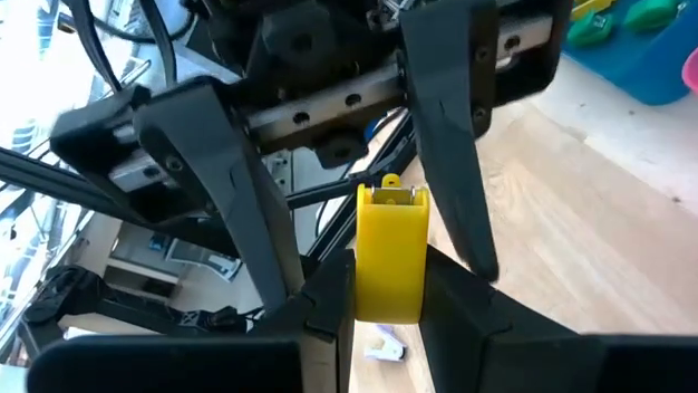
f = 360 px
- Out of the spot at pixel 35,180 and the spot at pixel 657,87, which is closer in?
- That would be the spot at pixel 657,87.
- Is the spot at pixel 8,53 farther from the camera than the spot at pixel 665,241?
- Yes
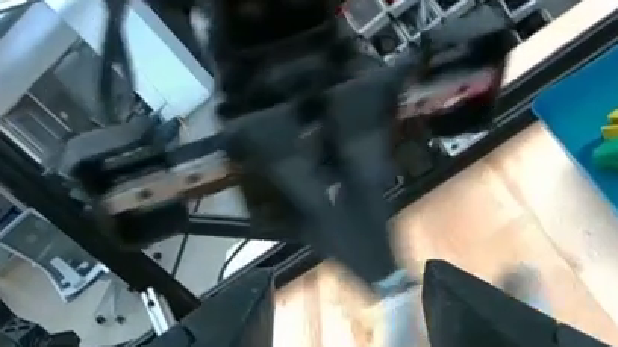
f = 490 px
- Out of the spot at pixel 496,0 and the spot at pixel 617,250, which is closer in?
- That would be the spot at pixel 617,250.
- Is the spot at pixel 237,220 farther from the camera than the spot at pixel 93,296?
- No
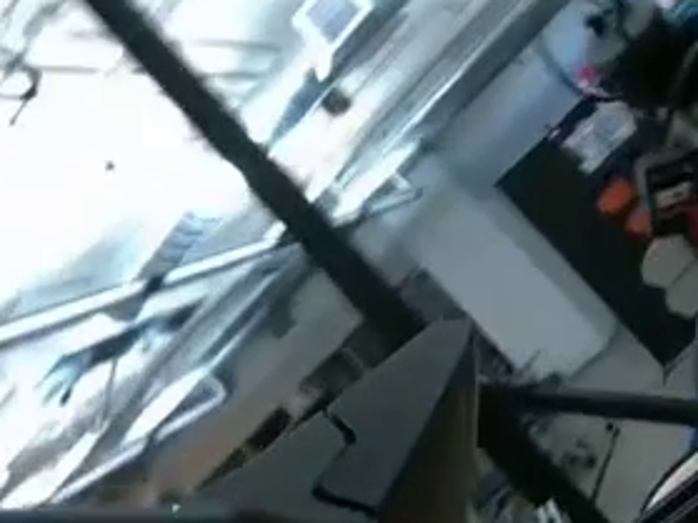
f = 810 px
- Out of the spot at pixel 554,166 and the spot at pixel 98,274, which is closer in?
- That would be the spot at pixel 554,166.
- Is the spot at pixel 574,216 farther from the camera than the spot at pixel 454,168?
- No
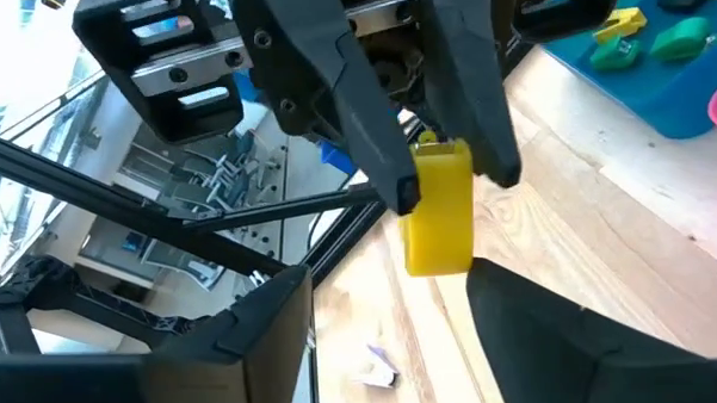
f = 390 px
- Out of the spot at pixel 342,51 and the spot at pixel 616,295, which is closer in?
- That would be the spot at pixel 342,51.
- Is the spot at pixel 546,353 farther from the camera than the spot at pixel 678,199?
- No
